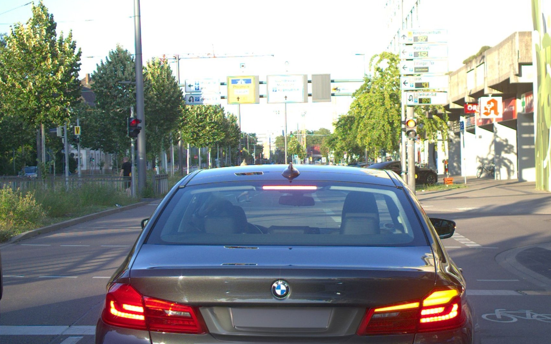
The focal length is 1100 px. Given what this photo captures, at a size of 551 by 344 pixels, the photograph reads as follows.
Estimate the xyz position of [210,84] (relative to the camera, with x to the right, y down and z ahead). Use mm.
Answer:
(-4438, -5892, 75223)

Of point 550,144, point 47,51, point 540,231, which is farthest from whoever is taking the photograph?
point 550,144

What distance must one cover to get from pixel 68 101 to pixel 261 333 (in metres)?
31.1

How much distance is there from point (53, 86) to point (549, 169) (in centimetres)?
2130

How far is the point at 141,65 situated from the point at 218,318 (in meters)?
47.9

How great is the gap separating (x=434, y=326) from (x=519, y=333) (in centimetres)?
536

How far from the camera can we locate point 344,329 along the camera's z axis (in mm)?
4523

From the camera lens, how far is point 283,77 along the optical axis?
75028 mm

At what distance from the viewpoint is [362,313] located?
4484mm

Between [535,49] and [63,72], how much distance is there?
69.8 ft

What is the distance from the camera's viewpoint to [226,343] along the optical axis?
15.0 ft

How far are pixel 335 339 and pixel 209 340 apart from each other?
53 cm

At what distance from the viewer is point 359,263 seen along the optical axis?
468 centimetres

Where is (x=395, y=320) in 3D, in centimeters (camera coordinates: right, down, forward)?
(49, 60, 452)

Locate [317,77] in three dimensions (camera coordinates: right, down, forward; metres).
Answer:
(2.86, -6.40, 75.03)

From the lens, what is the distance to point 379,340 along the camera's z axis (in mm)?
4567

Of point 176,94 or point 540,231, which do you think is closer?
point 540,231

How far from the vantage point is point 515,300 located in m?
12.0

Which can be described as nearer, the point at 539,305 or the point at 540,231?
the point at 539,305

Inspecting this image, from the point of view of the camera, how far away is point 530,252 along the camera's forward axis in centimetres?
1814

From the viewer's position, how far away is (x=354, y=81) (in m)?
75.1

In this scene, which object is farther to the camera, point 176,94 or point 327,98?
point 327,98

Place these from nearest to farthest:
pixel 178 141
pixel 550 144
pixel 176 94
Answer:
pixel 550 144, pixel 176 94, pixel 178 141
